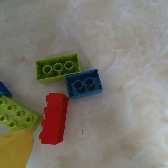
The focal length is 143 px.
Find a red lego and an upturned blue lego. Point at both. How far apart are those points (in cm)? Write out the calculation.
Red lego: pixel (54, 118), depth: about 18.0 cm
Upturned blue lego: pixel (84, 83), depth: about 21.1 cm
Offset across the image: about 5.5 cm
Depth offset = 21.1 - 18.0 = 3.1 cm
Distance = sqrt(offset across the image^2 + depth offset^2) = sqrt(5.5^2 + 3.1^2) = 6.3 cm
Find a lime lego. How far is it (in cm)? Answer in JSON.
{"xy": [57, 67], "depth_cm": 21.4}
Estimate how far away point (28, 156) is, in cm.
9.0
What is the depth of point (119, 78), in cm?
22.6
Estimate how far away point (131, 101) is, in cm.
21.6
